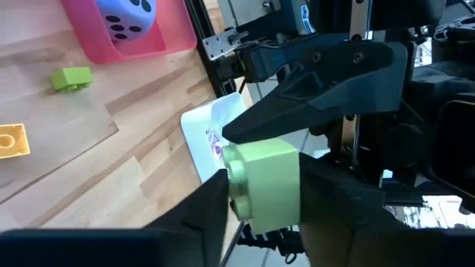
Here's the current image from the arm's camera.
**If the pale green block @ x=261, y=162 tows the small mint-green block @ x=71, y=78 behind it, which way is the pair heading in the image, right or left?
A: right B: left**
A

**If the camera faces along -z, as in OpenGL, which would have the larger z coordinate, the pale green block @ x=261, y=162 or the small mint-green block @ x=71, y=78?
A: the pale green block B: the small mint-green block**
A

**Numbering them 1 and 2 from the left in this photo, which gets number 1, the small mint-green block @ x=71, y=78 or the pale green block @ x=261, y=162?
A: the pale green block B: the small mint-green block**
B

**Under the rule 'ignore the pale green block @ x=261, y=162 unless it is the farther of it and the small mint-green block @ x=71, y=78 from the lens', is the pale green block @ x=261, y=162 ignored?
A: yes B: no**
A

